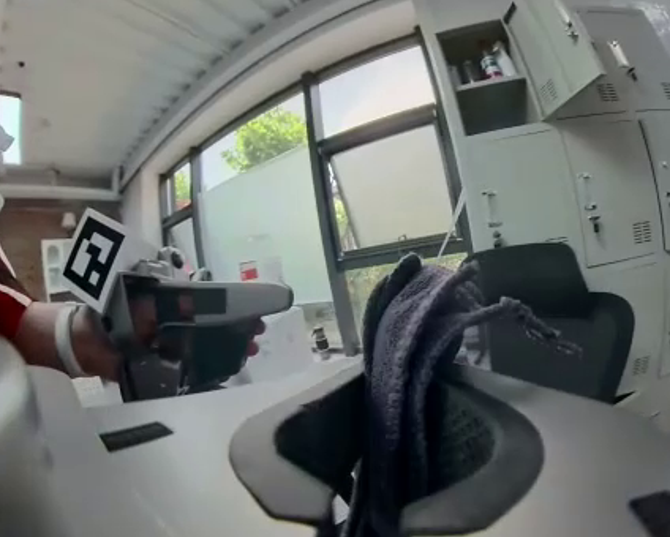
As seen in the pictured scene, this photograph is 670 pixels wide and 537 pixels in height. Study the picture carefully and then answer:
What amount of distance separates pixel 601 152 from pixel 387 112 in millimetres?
1393

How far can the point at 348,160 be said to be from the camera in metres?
1.686

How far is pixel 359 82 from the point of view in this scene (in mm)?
1533

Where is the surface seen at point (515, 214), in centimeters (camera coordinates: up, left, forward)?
(14.9, -51.0, 54.8)

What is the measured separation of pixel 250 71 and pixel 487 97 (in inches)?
74.52

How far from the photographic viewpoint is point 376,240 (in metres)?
1.701

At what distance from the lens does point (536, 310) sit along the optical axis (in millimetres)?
450

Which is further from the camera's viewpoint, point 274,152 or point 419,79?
point 274,152

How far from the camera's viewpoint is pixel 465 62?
647 millimetres

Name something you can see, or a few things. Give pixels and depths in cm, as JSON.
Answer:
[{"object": "chair", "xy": [563, 305], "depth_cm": 38.6}]

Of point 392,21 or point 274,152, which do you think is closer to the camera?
point 392,21

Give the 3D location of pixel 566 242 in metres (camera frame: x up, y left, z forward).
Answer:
(0.059, -0.645, 0.480)

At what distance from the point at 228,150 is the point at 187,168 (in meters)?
0.867

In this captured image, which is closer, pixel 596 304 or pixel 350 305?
pixel 596 304

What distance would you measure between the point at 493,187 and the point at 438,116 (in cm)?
97.7

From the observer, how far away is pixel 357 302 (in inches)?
70.32

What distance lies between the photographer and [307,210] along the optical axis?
1.853 metres

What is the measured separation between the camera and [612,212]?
38.8 cm
